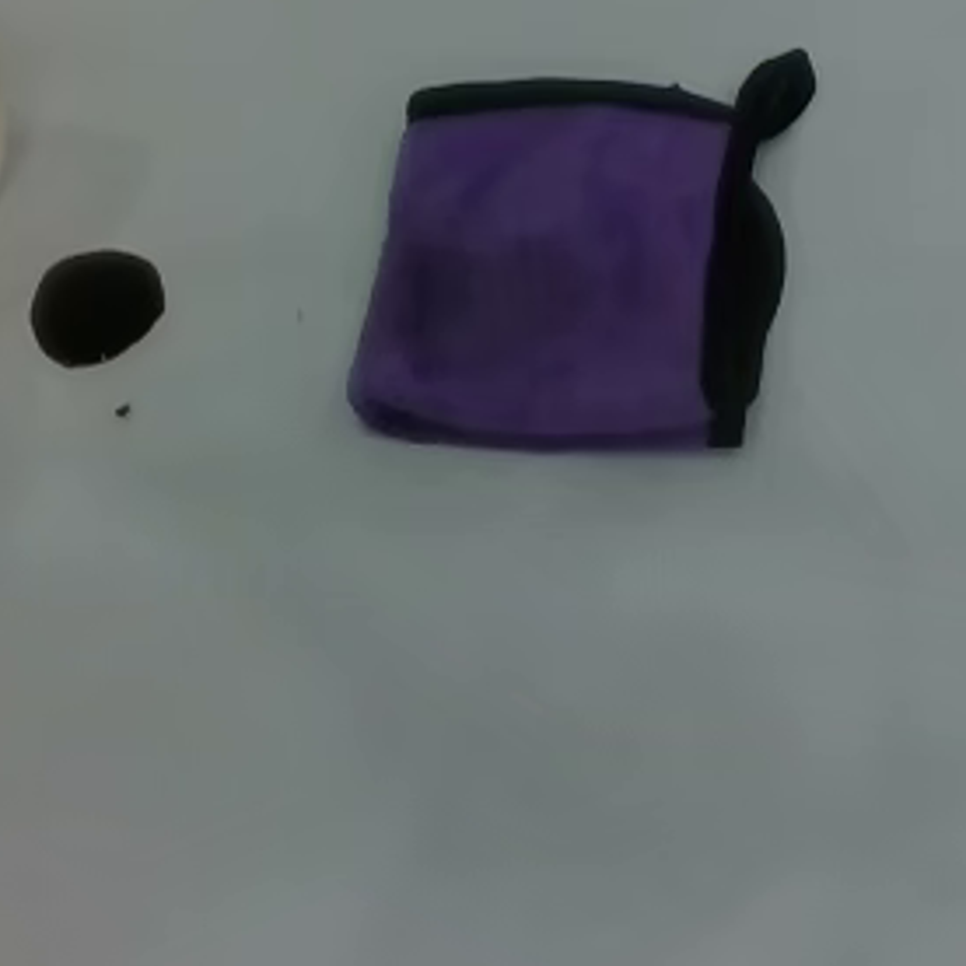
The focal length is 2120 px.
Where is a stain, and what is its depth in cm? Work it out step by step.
Location: (99, 302)
Edges: (33, 309), (162, 309)
Span in the image = 162 - 33 = 129 px
True span ≈ 3.7 cm
Distance from the camera = focal length × true span / span in the image = 2120 × 3.7 / 129 = 60.8 cm
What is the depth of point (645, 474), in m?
0.568
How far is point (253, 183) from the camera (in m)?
0.632
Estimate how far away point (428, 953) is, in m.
0.500
